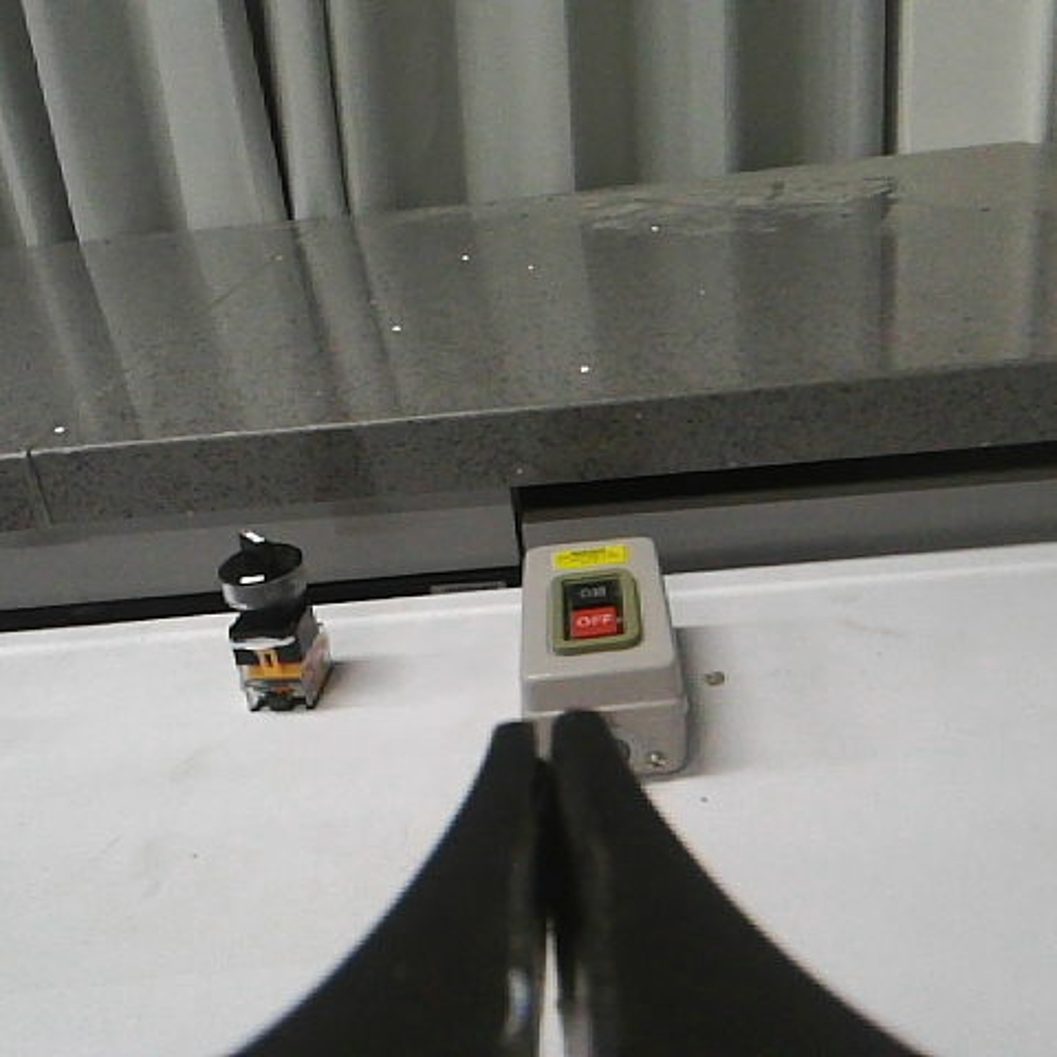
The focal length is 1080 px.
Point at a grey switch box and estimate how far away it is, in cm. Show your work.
Location: (597, 628)
Opposite edges: (519, 663), (676, 654)
Size in the image = √((676 - 519)² + (663 - 654)²) = 157 px
Actual size ≈ 5.6 cm
Distance = focal length × actual size / size in the image = 1080 × 5.6 / 157 = 38.5 cm
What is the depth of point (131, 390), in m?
0.594
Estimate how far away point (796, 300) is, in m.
0.621
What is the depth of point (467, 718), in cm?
44.5
